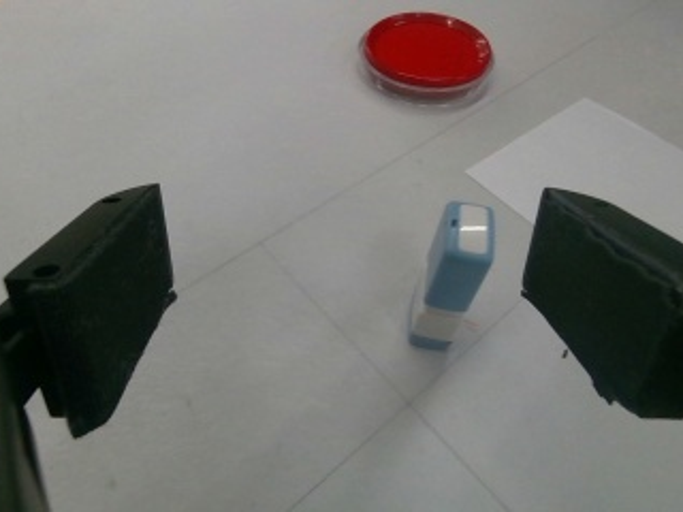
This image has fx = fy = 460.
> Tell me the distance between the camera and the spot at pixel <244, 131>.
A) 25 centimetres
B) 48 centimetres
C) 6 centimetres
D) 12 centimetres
A) 25 centimetres
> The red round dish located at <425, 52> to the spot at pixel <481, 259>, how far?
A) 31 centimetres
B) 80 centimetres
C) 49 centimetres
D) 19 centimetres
D) 19 centimetres
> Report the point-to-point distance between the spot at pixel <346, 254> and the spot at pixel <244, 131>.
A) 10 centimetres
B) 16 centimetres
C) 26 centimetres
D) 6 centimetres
A) 10 centimetres
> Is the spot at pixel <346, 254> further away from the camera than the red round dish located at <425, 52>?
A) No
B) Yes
A) No
